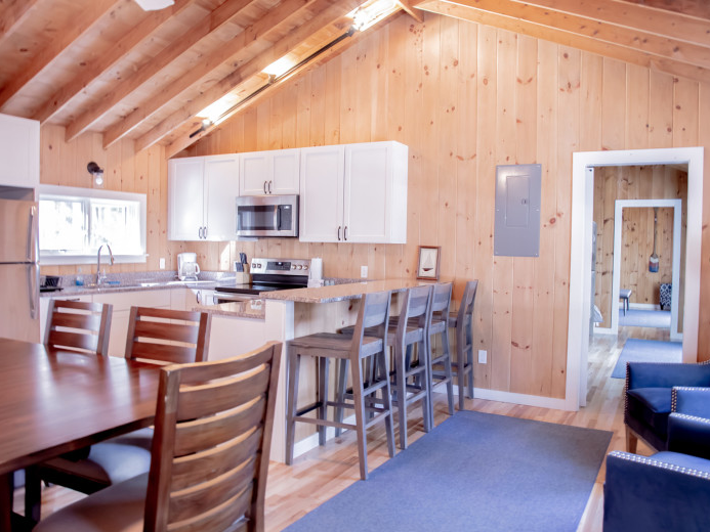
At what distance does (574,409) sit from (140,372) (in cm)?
357

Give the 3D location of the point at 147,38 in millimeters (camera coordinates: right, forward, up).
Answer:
(-1477, 4059, 1620)

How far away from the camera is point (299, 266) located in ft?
18.6

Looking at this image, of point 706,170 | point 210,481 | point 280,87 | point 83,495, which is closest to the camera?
point 210,481

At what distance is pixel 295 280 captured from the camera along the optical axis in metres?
5.68

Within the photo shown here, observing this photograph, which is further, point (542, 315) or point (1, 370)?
point (542, 315)

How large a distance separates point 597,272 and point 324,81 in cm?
569

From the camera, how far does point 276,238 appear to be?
19.4 feet

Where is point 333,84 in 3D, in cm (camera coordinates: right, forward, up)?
(-21, 552, 176)

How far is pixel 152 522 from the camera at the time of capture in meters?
1.28

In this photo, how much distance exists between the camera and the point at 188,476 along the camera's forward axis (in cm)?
133

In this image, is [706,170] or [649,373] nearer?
[649,373]

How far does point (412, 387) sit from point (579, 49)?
9.55ft

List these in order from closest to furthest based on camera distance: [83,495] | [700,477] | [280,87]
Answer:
[700,477], [83,495], [280,87]

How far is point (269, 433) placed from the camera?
1582 mm

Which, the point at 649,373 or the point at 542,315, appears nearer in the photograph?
the point at 649,373

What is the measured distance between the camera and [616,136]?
4335 millimetres

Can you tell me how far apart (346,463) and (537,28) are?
139 inches

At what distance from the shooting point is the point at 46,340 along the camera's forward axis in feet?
8.97

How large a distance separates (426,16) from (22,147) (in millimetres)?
3506

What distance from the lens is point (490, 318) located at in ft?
15.9

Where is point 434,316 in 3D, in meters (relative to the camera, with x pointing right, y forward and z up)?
(0.65, 4.64, -0.41)

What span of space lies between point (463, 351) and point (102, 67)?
3.57 meters
